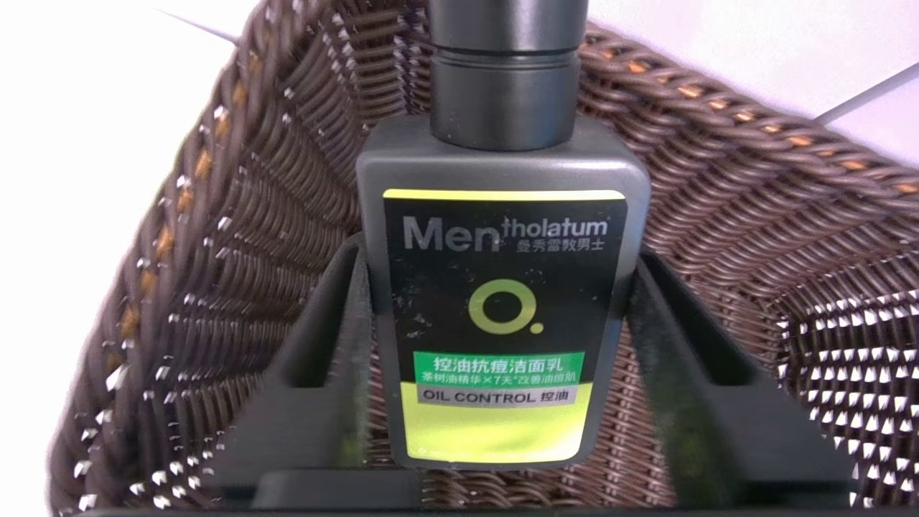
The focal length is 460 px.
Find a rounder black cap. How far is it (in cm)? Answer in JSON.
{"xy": [506, 94], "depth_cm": 10.0}
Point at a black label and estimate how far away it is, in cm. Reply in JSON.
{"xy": [502, 266], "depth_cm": 11.2}
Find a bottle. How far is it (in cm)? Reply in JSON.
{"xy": [502, 301], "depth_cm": 11.6}
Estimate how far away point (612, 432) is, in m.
0.226
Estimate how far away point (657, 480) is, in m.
0.225
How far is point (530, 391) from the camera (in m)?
0.129
